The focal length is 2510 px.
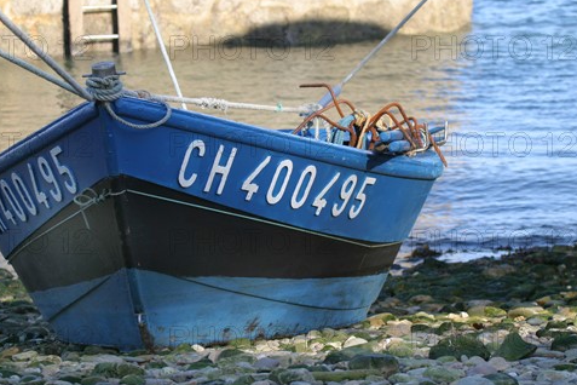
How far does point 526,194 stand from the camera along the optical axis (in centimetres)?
2441

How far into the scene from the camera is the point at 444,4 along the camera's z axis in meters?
41.7

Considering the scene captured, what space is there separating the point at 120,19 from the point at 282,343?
24864 mm

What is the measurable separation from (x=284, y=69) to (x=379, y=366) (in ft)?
86.5

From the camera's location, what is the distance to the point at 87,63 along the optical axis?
36708 millimetres

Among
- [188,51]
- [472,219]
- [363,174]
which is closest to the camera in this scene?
[363,174]

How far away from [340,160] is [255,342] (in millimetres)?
1216

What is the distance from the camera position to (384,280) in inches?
586

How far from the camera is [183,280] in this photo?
12432mm

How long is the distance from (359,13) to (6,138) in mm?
12239

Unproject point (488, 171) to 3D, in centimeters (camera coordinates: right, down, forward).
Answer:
(206, -22, 2598)

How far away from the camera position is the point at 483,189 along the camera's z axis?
80.6 ft

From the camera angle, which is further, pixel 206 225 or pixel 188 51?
pixel 188 51

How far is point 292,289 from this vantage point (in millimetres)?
13034

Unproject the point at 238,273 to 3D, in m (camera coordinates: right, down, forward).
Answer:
(-0.25, 0.40, 12.57)

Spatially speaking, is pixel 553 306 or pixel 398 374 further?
pixel 553 306

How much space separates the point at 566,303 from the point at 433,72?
22431 mm

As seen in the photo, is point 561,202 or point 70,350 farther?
point 561,202

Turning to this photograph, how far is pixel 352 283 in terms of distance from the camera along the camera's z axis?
1388cm

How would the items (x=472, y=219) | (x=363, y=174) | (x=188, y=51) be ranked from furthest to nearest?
(x=188, y=51) → (x=472, y=219) → (x=363, y=174)

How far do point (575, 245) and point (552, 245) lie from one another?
0.79 meters

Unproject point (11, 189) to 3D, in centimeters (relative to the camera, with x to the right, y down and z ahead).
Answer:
(-138, -2, 1255)

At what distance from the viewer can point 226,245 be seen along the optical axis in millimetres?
12306
